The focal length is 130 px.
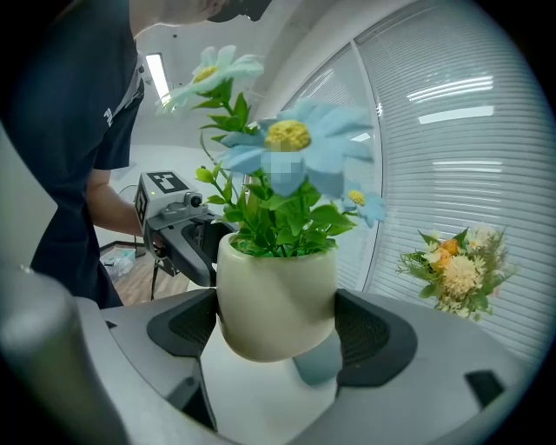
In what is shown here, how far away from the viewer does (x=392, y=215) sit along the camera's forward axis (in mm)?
390

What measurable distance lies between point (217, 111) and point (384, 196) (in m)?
2.845

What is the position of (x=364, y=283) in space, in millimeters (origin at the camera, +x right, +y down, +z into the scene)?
(358, 262, 461)

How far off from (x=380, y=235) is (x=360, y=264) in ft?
0.484

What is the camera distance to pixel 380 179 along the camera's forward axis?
41.6cm

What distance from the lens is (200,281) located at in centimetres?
11.2

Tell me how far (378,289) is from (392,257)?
0.473ft

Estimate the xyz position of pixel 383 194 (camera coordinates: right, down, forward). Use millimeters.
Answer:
(399, -102, 417)

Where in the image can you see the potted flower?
(276, 295)

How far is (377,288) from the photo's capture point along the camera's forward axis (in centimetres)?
41.4

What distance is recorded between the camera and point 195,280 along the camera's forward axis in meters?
0.113

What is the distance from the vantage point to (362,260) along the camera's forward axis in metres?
0.478

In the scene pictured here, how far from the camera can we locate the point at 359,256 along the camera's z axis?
0.496m

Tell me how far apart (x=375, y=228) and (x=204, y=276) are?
1.818ft

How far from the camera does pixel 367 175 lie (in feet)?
1.537
